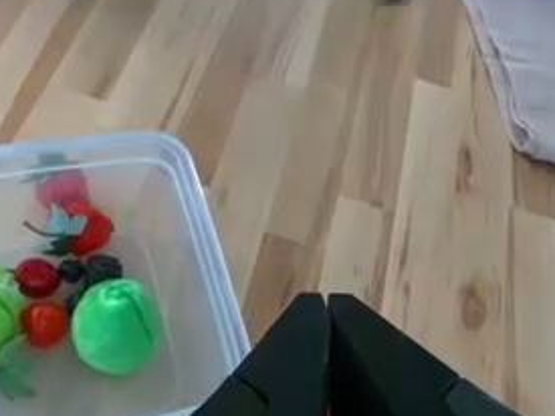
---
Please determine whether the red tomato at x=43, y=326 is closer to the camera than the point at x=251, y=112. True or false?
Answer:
True
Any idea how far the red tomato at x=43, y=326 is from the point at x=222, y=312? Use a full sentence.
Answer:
The estimated distance from the point at x=222, y=312 to the red tomato at x=43, y=326 is 10.5 centimetres.
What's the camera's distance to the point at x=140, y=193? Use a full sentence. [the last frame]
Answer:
Relative to the camera, the point at x=140, y=193 sits at a depth of 43.3 centimetres.
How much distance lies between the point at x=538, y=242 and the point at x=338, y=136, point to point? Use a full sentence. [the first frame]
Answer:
Going straight from the point at x=538, y=242 to the point at x=338, y=136 covers 17.1 centimetres.
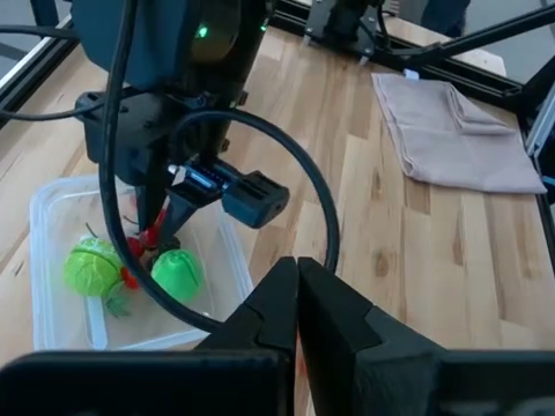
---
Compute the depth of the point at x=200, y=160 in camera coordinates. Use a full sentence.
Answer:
From the look of it, the point at x=200, y=160 is 28.5 centimetres from the camera.
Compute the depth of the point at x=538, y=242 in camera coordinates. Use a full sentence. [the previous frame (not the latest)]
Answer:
The range from the camera to the point at x=538, y=242 is 49.2 centimetres.
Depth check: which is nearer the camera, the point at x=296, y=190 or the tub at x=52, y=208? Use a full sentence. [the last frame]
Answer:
Of the point at x=296, y=190 and the tub at x=52, y=208, the lower depth value goes to the tub at x=52, y=208.
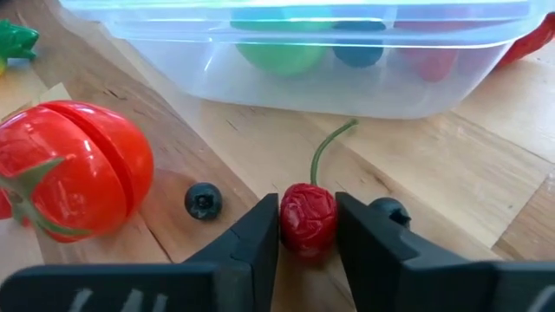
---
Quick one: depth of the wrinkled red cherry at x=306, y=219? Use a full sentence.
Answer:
Seen from the camera, the wrinkled red cherry at x=306, y=219 lies at a depth of 9.3 centimetres.
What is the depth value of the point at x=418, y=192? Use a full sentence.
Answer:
The point at x=418, y=192 appears at a camera distance of 10.7 centimetres.
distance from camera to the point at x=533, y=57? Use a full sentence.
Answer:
The distance from the camera to the point at x=533, y=57 is 12.9 centimetres.
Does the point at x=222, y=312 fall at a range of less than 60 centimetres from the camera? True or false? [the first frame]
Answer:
True
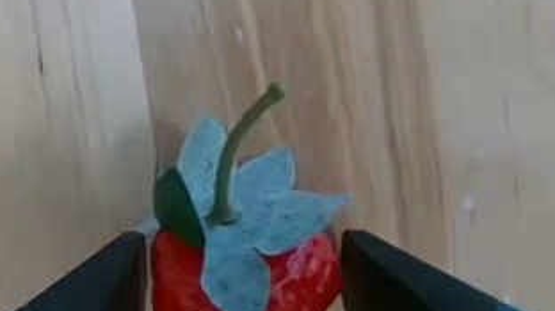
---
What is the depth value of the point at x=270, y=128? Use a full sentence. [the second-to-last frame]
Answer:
The distance between the lens and the point at x=270, y=128 is 13.8 centimetres.
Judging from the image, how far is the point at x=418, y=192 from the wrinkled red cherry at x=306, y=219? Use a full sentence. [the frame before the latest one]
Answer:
Measured point to point, the point at x=418, y=192 and the wrinkled red cherry at x=306, y=219 are 4.7 centimetres apart.
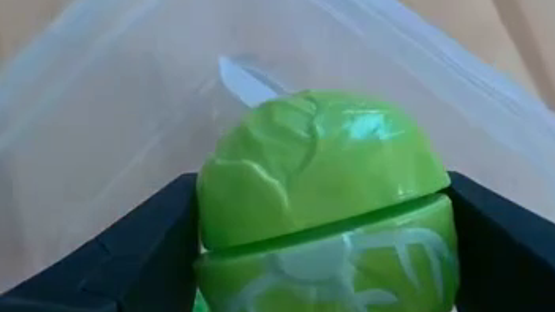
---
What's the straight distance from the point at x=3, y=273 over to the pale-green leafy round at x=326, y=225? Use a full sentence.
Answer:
The Euclidean distance from the point at x=3, y=273 to the pale-green leafy round at x=326, y=225 measures 17.9 centimetres.
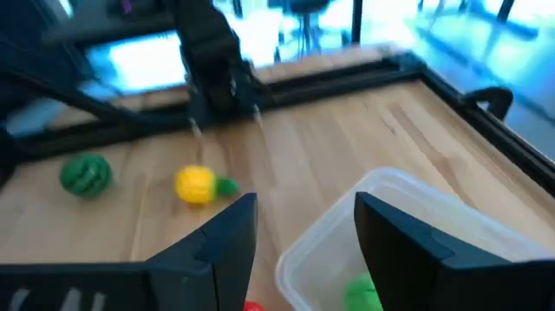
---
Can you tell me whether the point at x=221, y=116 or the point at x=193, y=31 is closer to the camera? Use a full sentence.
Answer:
Comparing the point at x=221, y=116 with the point at x=193, y=31, the nearer to the camera is the point at x=193, y=31.
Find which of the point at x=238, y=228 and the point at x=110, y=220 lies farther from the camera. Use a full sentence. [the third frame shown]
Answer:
Of the point at x=238, y=228 and the point at x=110, y=220, the one farther from the camera is the point at x=110, y=220.
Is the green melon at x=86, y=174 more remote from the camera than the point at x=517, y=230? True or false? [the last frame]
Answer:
True
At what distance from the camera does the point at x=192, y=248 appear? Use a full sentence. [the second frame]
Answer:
The camera sees the point at x=192, y=248 at a depth of 40.1 centimetres.
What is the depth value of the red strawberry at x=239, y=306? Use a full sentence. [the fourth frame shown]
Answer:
Looking through the camera, the red strawberry at x=239, y=306 is about 9.3 centimetres away.
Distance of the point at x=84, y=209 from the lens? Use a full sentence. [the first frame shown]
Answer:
The distance from the camera to the point at x=84, y=209 comes out to 41.0 centimetres.
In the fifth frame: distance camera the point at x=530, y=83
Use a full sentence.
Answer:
The point at x=530, y=83 lies at roughly 21.8 centimetres from the camera.
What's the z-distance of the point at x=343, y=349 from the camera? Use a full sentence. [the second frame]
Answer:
Looking through the camera, the point at x=343, y=349 is about 6.3 centimetres away.
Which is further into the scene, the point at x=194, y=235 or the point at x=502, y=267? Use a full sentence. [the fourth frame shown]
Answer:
As for the point at x=194, y=235 and the point at x=502, y=267, the farther away is the point at x=502, y=267.
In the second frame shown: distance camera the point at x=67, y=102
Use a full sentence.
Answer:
The distance between the lens and the point at x=67, y=102 is 45.8 centimetres.
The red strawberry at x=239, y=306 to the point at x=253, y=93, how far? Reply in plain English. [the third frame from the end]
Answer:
Straight-line distance, the red strawberry at x=239, y=306 to the point at x=253, y=93: 4.0 centimetres.
